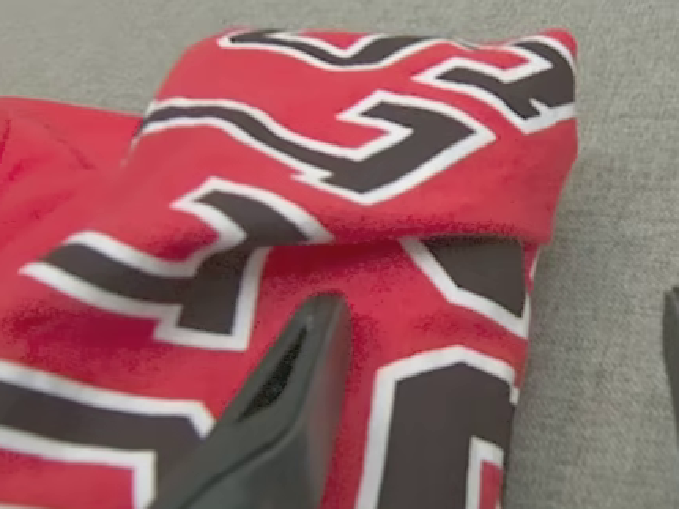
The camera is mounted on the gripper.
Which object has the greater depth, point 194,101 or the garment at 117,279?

Between point 194,101 and the garment at 117,279, the one lying at greater depth is point 194,101.

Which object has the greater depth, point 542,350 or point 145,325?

Between point 542,350 and point 145,325, the one lying at greater depth is point 542,350.

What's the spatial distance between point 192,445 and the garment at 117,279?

The distance of point 192,445 from the garment at 117,279 is about 2.3 cm.

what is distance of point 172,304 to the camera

The depth of point 172,304 is 10.9 cm.

